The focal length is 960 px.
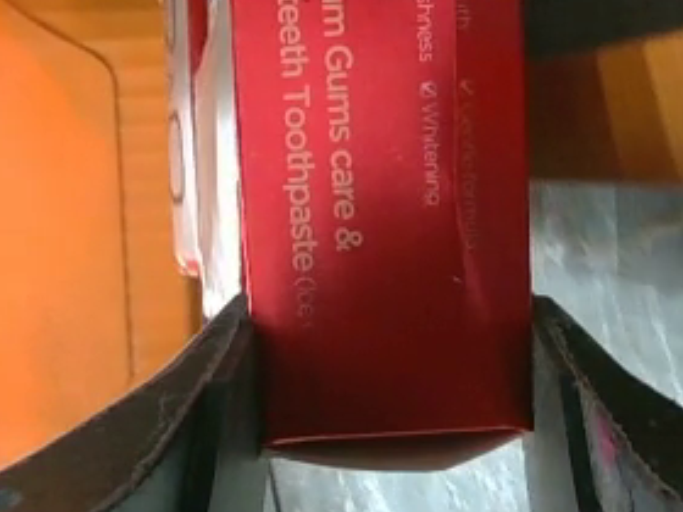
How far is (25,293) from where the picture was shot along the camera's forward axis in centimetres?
56.2

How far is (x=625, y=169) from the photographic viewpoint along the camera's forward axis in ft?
0.437

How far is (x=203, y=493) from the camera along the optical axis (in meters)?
0.097

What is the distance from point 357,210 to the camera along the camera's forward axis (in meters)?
0.125

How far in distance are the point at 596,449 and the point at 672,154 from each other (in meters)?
0.049

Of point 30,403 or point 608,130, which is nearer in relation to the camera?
point 608,130

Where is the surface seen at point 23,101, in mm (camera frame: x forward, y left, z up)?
(519, 170, 84)

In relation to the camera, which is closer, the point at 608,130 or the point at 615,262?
the point at 608,130

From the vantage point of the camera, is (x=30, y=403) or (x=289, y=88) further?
(x=30, y=403)

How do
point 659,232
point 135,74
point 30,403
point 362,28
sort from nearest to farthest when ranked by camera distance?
point 362,28
point 659,232
point 135,74
point 30,403

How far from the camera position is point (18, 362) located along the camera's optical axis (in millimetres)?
580

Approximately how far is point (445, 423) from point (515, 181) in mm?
33

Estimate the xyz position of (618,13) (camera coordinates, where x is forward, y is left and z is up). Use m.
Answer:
(0.160, -0.048, 0.042)

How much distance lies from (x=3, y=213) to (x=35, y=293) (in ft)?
0.176

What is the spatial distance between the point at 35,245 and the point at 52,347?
0.068 metres

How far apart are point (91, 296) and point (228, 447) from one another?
0.491 meters

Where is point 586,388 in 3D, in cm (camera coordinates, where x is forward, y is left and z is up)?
(10.2, -2.6, -1.4)

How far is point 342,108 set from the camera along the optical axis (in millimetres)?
123

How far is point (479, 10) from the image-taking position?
12.1 centimetres

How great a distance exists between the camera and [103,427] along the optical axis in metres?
0.096

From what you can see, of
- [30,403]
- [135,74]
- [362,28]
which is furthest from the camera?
[30,403]

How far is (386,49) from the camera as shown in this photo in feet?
0.399

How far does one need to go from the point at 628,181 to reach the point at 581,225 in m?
0.054
